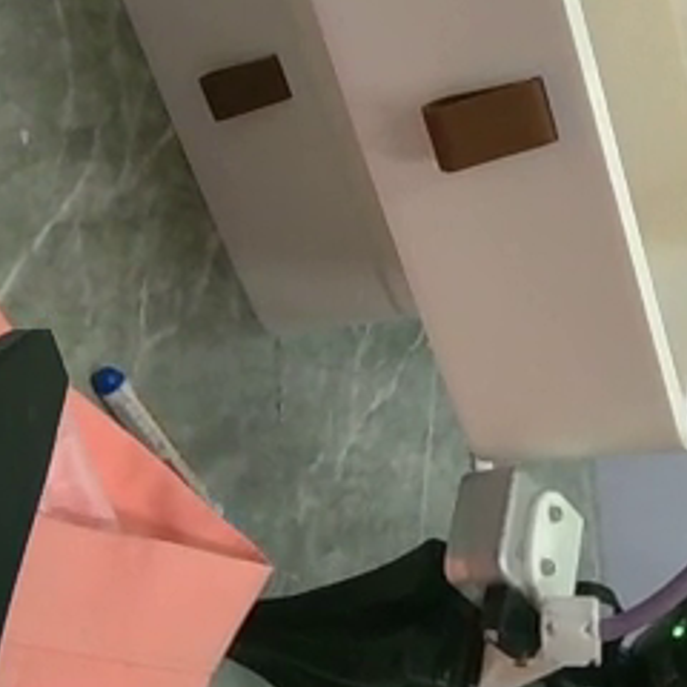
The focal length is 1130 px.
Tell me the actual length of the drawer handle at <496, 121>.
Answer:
close to 3.6 cm
